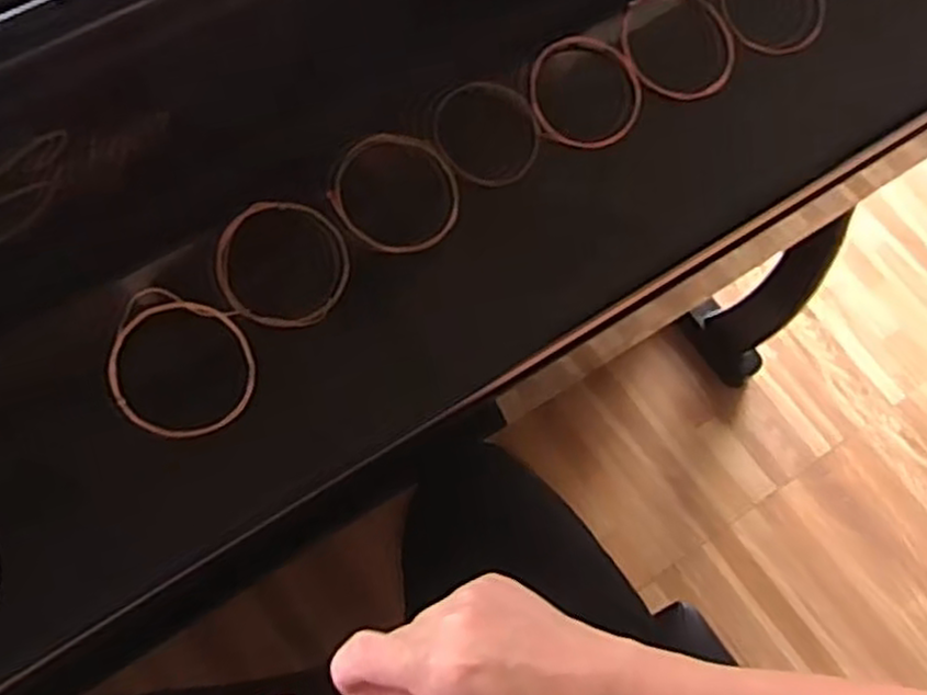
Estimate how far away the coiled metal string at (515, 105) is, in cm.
48.7
